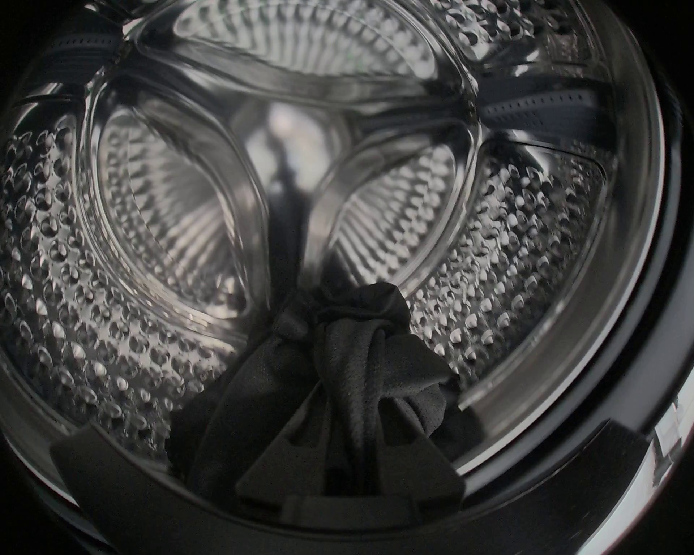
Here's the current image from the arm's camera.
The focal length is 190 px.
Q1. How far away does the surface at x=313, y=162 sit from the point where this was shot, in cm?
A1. 15.1 centimetres, roughly.

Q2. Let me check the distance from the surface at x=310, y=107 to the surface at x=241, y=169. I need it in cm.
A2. ~7.9 centimetres

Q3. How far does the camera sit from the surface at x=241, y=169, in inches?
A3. It's 5.3 inches away.

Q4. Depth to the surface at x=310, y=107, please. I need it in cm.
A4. The depth is 12.2 centimetres.

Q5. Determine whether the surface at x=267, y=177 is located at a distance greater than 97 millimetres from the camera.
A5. yep

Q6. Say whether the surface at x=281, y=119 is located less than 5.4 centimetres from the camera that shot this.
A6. nope

